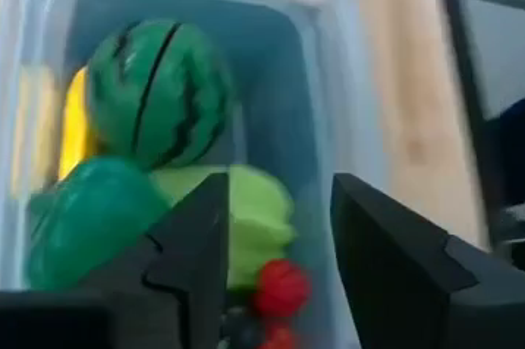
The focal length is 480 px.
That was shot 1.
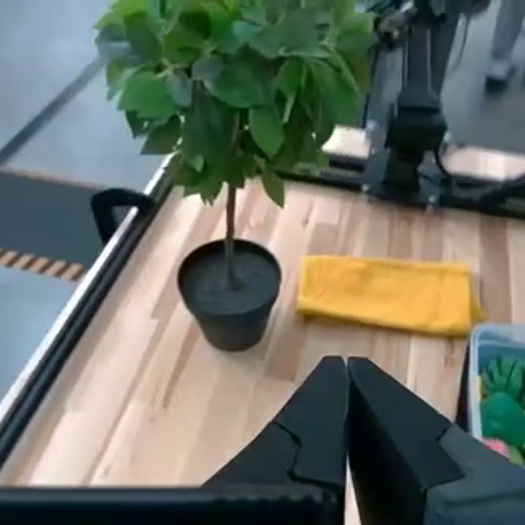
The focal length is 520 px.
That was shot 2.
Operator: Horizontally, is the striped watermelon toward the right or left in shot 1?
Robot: left
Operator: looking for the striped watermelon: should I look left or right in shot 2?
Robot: right
